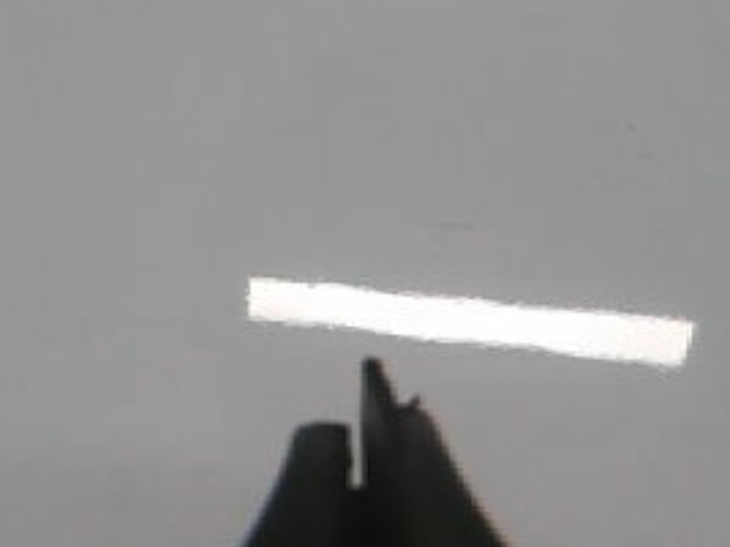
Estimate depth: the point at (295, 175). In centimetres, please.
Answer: 34.2 cm or so.
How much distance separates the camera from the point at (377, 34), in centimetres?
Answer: 34.6 cm from the camera.
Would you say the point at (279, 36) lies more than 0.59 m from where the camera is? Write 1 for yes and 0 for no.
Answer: 0
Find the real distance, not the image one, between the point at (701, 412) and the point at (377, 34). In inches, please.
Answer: ~4.9 in
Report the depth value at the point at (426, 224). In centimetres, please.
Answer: Maybe 34.2 cm.
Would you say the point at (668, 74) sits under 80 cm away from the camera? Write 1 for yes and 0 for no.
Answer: 1
